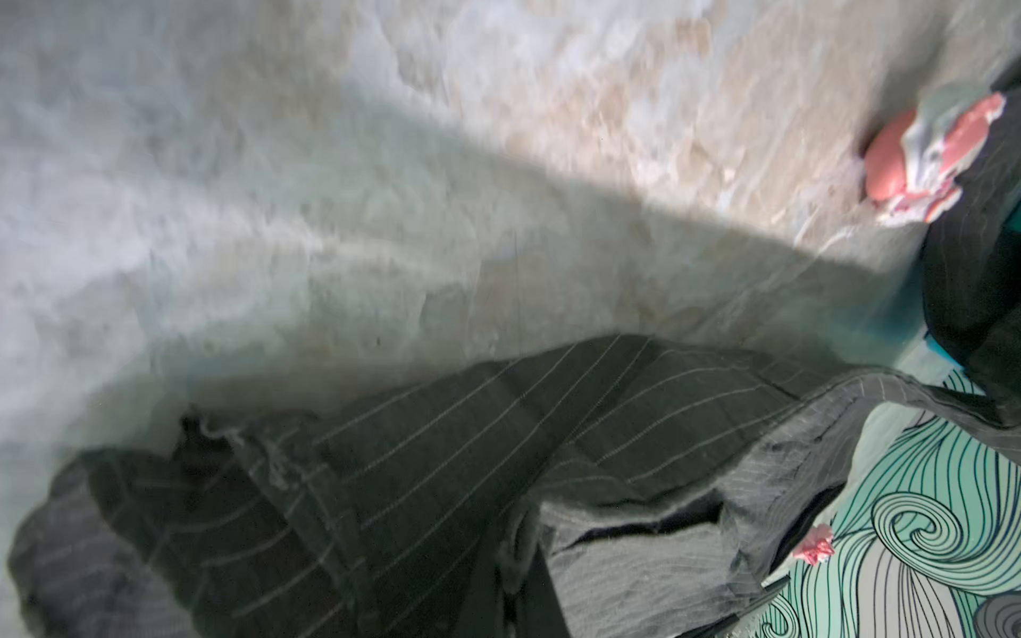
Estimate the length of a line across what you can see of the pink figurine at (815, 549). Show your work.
True span ≈ 5.8 cm
Edge pixels: (806, 561), (831, 530)
Span in the image = √((831 − 806)² + (561 − 530)²) = 40 px
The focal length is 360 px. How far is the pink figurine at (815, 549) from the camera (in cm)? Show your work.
Distance = focal length × true span / span in the image = 360 × 5.8 / 40 = 52.2 cm
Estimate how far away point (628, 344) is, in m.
0.177
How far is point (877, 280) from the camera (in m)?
0.282
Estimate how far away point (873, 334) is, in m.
0.332
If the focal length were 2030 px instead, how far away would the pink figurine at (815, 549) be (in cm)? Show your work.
Distance = focal length × true span / span in the image = 2030 × 5.8 / 40 = 294.4 cm
